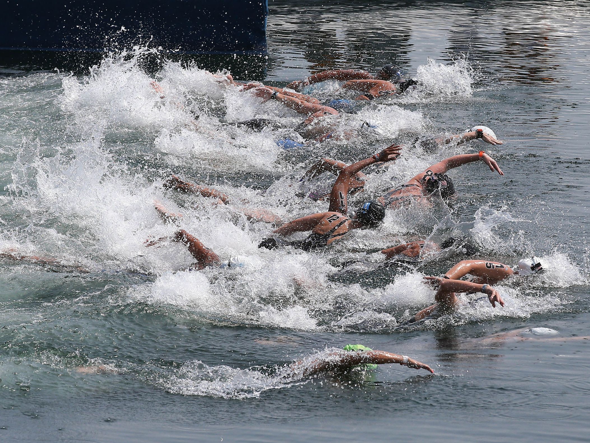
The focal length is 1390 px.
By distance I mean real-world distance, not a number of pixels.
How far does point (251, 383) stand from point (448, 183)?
25.9ft

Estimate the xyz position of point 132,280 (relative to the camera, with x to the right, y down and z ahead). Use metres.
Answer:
(-1.80, 0.66, 15.38)

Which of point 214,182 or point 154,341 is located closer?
point 154,341

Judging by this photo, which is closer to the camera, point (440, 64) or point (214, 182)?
point (214, 182)

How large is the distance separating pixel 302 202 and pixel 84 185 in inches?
123

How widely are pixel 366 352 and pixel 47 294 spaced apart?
455cm

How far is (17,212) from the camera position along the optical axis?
62.7ft

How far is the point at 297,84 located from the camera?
31.8m

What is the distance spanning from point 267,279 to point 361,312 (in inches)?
61.1

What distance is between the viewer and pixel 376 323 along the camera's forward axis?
13.8 metres

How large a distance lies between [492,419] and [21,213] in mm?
10271

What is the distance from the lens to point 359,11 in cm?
5746

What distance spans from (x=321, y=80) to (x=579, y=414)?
21.0 meters

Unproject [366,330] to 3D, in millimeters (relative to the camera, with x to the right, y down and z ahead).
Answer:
(689, 1057, 13505)

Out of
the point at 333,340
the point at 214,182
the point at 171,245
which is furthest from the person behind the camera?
the point at 214,182

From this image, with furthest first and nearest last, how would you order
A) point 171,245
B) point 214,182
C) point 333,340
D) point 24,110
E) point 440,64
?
point 440,64
point 24,110
point 214,182
point 171,245
point 333,340

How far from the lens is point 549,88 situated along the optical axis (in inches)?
1312

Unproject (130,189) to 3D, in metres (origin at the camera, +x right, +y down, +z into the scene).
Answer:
(-2.38, -0.47, 20.09)

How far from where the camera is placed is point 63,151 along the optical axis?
77.5 ft

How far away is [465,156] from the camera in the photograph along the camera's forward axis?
18.5m

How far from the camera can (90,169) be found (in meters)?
20.3

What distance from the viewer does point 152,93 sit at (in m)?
28.7

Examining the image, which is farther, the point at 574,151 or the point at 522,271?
the point at 574,151
